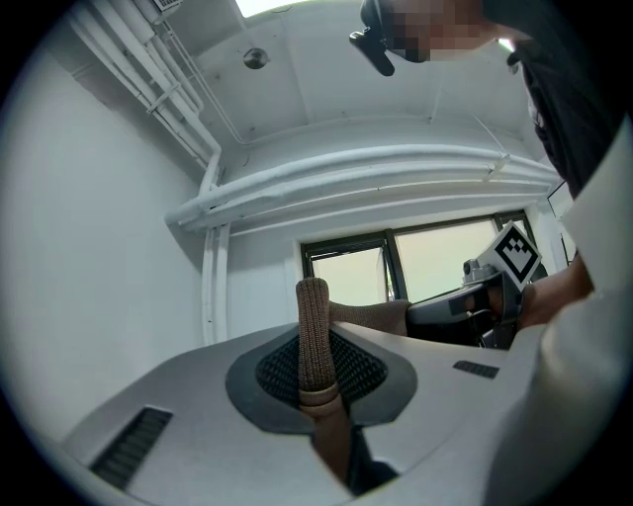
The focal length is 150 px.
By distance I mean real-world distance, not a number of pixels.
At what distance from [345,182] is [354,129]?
1.083m

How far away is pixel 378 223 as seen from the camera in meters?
1.308

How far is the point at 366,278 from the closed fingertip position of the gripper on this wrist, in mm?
1651

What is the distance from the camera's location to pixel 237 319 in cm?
126.7

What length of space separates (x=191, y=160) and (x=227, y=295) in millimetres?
1708

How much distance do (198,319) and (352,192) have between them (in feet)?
6.383

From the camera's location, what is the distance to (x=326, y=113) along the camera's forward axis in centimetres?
148.7

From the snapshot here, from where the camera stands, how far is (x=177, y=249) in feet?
3.841

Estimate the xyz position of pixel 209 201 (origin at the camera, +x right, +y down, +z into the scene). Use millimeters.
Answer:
(-823, -388, 976)

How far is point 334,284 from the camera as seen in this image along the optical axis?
1681 mm

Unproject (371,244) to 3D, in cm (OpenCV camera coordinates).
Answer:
(57.6, -7.0, 149.4)

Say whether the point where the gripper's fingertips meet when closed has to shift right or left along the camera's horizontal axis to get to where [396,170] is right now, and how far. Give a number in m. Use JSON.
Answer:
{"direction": "right", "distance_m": 0.600}

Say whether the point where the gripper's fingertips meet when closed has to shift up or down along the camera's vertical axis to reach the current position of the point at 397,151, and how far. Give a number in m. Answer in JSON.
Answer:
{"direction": "up", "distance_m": 0.700}

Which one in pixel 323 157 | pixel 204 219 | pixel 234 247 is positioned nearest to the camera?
pixel 323 157

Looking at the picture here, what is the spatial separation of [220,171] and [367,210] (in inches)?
73.19

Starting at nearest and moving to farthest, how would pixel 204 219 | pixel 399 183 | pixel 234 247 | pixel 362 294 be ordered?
pixel 399 183, pixel 204 219, pixel 234 247, pixel 362 294

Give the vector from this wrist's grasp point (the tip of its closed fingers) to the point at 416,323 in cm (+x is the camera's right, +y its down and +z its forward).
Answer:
(10.9, 3.1, 3.3)

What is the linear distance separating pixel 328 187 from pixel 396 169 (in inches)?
21.24

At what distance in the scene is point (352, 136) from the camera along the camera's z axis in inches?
56.96

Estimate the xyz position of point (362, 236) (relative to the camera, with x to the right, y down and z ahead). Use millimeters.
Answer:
(494, -155, 1536)

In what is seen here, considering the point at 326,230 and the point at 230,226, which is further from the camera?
the point at 230,226

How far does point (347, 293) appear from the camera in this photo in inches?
65.55

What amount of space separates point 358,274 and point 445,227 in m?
1.212

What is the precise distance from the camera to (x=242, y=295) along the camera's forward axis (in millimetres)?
1322

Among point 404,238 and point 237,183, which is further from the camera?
point 404,238

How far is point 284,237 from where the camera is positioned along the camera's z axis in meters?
1.386

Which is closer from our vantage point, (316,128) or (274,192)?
(274,192)
